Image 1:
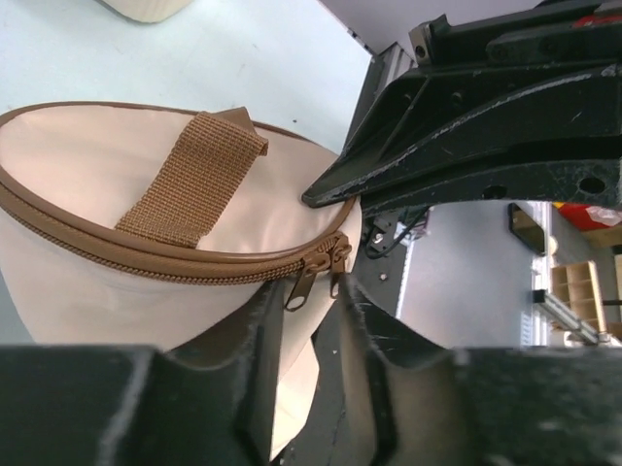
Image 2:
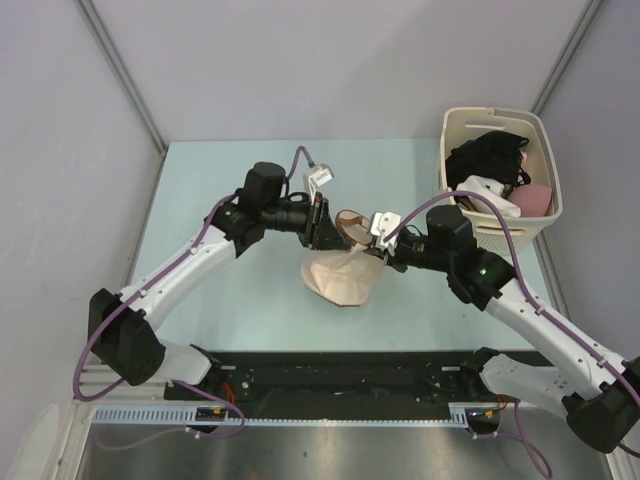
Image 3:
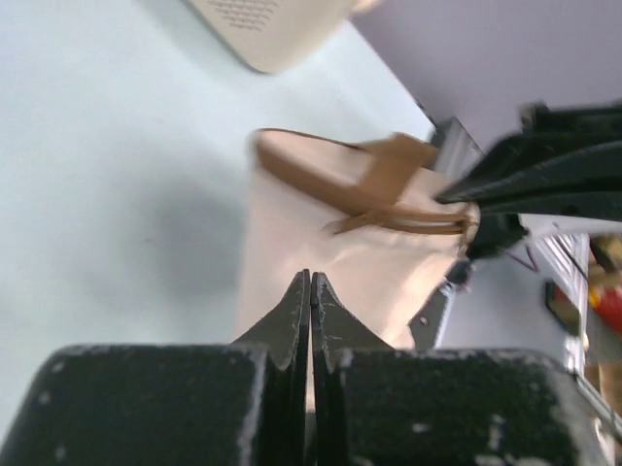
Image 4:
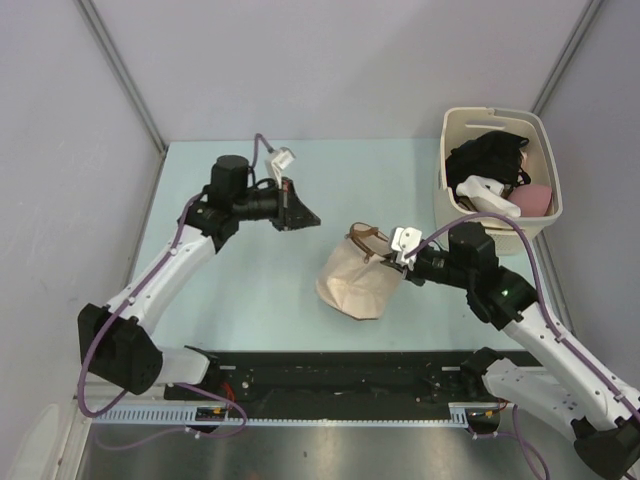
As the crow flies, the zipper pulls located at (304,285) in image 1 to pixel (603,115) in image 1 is 11.5 cm.
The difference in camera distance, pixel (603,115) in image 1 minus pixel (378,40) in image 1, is -56.8 cm.
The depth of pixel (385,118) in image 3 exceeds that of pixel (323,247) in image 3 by 40.5 cm.
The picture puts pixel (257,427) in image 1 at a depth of 7.9 cm.
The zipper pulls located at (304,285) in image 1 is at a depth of 14.3 cm.
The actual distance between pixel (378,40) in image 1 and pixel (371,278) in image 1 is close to 45.2 cm.
